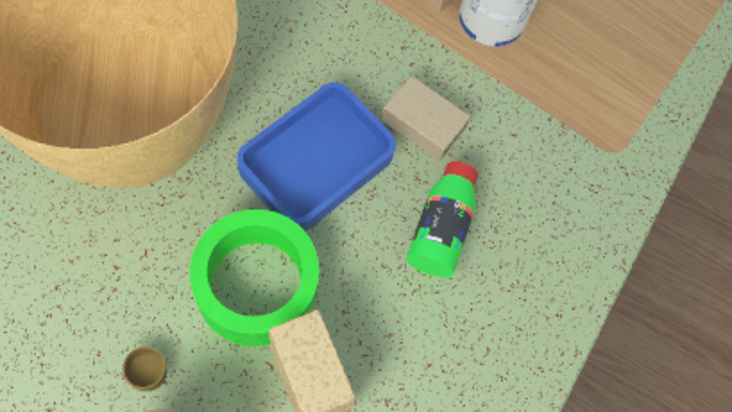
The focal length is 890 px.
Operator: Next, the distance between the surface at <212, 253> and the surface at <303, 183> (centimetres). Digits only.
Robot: 11.3
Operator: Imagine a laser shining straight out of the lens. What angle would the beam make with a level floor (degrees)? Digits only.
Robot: 69
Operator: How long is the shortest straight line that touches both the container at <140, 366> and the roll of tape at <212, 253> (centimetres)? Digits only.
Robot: 4.4
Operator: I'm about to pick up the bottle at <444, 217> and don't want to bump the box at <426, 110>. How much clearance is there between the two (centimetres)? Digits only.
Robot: 1.2
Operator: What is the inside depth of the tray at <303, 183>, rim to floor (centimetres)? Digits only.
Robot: 2.0
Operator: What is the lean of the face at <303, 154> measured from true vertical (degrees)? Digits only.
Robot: 90
